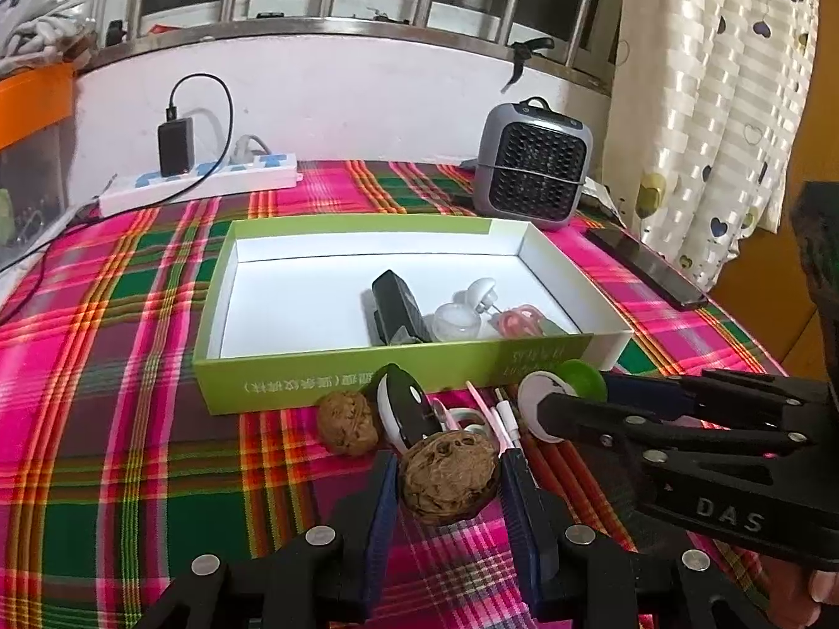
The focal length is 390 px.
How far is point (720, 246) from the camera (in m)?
0.770
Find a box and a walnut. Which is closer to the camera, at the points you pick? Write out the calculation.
Box: at (337, 373), depth ≈ 16.7 cm
Walnut: at (450, 476), depth ≈ 10.6 cm
Compare the depths: 10.6 < 16.7
Answer: walnut
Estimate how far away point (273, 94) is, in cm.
39.7
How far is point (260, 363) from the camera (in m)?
0.149
